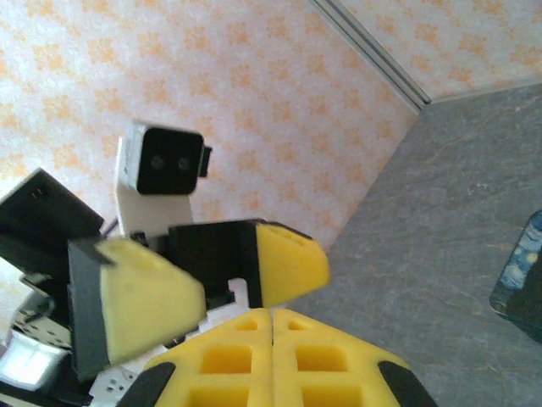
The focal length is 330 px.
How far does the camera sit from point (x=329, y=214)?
855 millimeters
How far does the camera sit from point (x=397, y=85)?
846 millimeters
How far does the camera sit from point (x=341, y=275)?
708 millimeters
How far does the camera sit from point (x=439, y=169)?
654 millimeters
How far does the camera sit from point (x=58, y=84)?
641 millimeters
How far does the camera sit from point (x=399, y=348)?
494 millimeters
